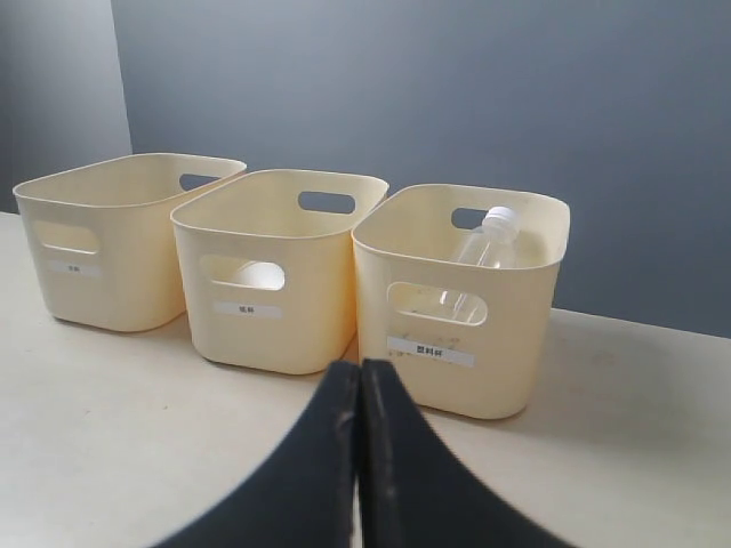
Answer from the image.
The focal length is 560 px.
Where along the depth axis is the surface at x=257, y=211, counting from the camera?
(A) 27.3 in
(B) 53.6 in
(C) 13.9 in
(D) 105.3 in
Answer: A
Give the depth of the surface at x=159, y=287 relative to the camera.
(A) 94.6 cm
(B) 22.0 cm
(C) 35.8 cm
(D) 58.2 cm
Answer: D
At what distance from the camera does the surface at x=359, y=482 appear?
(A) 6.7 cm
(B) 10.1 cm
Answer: B
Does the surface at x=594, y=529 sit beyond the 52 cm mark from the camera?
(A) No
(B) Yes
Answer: A
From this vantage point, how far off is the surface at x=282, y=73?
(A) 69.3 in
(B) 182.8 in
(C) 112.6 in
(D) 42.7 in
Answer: D
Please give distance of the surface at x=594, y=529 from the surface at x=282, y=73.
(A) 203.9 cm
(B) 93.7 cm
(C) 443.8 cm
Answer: B
